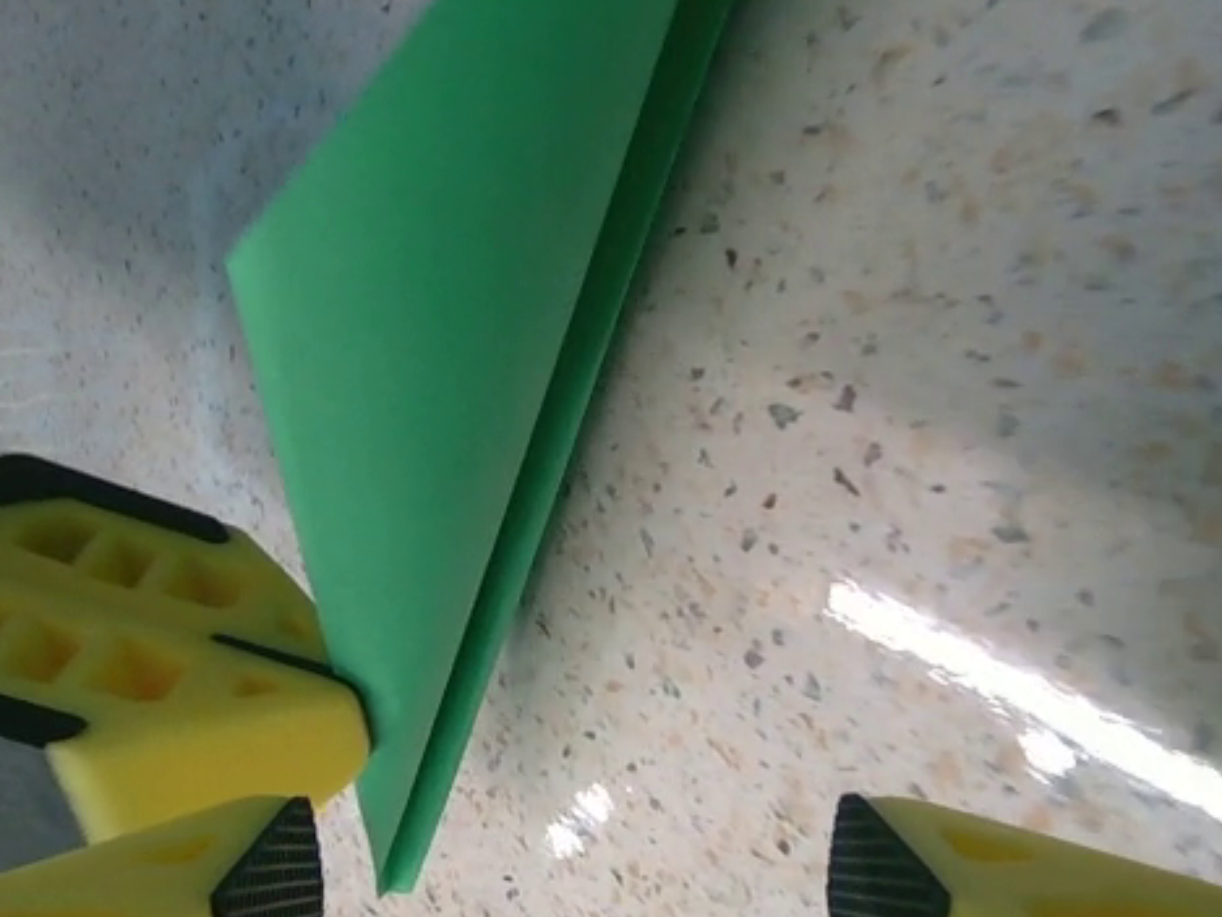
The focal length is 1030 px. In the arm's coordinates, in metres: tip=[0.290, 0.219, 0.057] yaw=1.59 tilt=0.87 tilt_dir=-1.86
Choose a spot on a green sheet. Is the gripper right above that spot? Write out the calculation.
Green sheet: pixel (432, 286)
Going straight down, the gripper lands at: (884, 684)
Offset right in the image ≈ -0.024 m
Offset up in the image ≈ 0.049 m
Image right, in the arm's axes = (cos(yaw), sin(yaw)) = (cos(1.59), sin(1.59)) = (-0.019, 1.000)
Image up, in the arm's axes = (-sin(yaw), cos(yaw)) = (-1.000, -0.019)
Move = offset right * image right + offset up * image up = -0.024 * (-0.019, 1.000) + 0.049 * (-1.000, -0.019) = (-0.049, -0.025) m
Target = tip + move = (0.290, 0.219) + (-0.049, -0.025) = (0.241, 0.194) m
Length of the move = sqrt((-0.049)^2 + (-0.025)^2) = 0.055 m
Lined up (within 0.02 m)? 0.055 >= 0.02, so no
